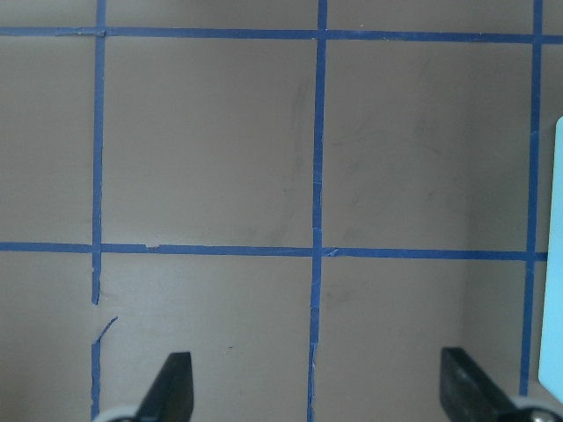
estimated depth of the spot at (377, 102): 45 cm
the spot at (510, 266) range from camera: 45 cm
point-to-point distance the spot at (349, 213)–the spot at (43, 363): 39 cm
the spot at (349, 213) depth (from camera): 45 cm
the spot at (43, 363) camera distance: 46 cm
